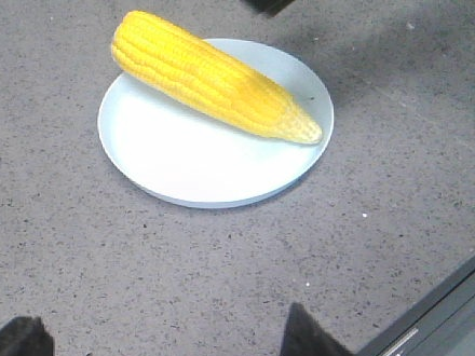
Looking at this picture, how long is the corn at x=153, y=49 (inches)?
7.0 inches end to end.

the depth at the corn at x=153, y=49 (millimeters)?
I'd estimate 409 millimeters.

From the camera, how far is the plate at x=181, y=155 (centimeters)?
About 41.4 centimeters.

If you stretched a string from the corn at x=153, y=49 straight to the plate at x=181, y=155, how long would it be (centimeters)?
Looks like 8.4 centimeters.

